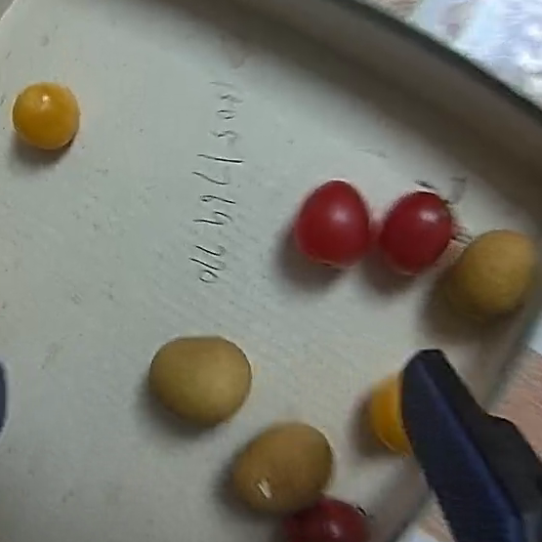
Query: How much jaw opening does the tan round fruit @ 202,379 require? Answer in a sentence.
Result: My estimate is 2.8 centimeters.
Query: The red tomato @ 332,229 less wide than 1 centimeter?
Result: no
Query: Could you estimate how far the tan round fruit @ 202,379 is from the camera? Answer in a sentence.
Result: That's 15.4 centimeters.
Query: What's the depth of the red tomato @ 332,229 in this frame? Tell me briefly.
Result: Roughly 15.6 centimeters from the viewpoint.
